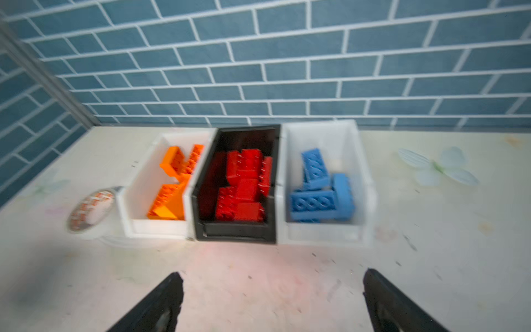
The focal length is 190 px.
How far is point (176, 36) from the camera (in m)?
0.377
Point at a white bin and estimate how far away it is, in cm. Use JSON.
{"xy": [334, 136], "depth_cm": 32.9}
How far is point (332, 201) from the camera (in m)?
0.272
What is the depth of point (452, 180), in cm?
31.0
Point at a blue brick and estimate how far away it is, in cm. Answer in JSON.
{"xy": [439, 61], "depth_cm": 31.4}
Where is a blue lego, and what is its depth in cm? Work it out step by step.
Location: (316, 178)
Edge pixels: (303, 169), (326, 168)
Apparent size = sqrt((326 - 303)^2 + (169 - 168)^2) = 23 px
Physical size: about 3.6 cm
Distance from the camera = focal length * physical size / apparent size = 190 * 3.6 / 23 = 29.7 cm
